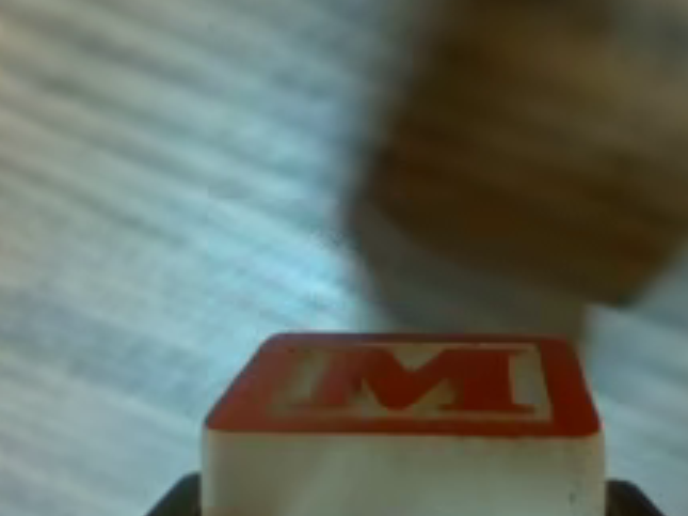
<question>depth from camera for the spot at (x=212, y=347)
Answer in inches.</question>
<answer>Maybe 4.9 in.</answer>
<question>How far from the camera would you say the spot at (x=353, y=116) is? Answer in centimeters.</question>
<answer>About 10.3 cm.</answer>
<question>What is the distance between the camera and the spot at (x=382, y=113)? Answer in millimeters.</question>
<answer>Around 102 mm.</answer>
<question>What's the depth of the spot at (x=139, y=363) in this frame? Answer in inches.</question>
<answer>That's 5.1 in.</answer>
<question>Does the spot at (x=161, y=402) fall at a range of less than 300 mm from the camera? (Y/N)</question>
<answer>Y</answer>
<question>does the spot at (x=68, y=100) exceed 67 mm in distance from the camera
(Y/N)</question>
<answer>Y</answer>
